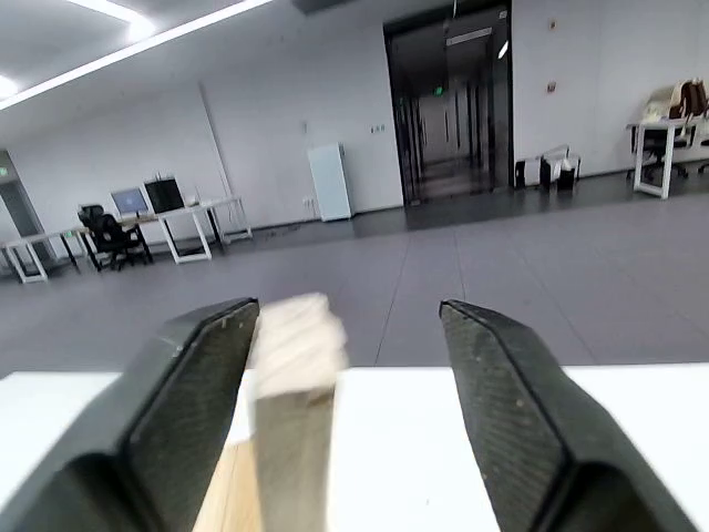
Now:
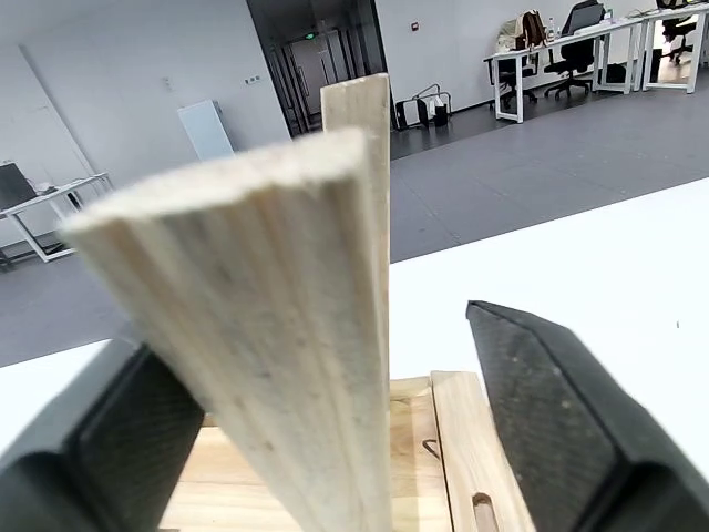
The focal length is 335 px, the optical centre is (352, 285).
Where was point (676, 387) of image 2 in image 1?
out of view
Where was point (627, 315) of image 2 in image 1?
out of view
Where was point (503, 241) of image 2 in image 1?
[665, 378]
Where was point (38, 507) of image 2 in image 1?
on the gripper
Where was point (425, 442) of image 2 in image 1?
out of view
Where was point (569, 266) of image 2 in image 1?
out of view
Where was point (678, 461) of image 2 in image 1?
on the gripper
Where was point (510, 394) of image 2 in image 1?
on the gripper
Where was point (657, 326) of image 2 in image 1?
out of view
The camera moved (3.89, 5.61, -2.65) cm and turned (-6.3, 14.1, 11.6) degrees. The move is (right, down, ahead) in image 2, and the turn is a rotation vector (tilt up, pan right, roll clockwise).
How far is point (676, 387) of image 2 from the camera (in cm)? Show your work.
Same point in image 1: out of view, so can't triangulate
Estimated depth ≈ 22.7 cm
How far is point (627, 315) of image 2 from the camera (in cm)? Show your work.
Same point in image 1: out of view, so can't triangulate
Estimated depth ≈ 29.4 cm
